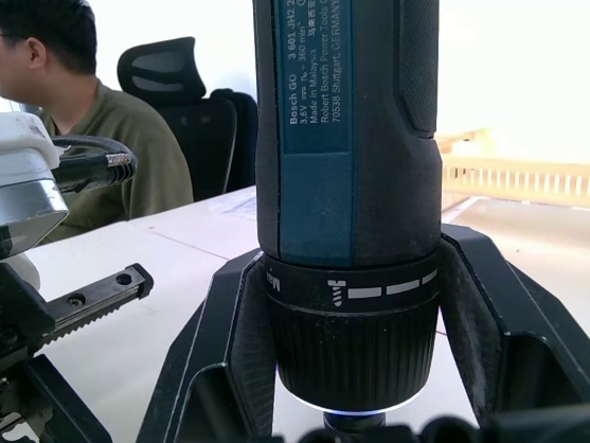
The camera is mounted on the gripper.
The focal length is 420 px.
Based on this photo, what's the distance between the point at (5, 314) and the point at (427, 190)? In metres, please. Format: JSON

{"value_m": 0.11}

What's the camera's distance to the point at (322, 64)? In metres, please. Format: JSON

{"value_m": 0.07}

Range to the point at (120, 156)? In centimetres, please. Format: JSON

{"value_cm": 12}

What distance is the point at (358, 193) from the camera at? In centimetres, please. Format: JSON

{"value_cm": 7}

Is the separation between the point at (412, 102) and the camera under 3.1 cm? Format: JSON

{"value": false}

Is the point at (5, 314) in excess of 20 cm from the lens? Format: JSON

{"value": false}

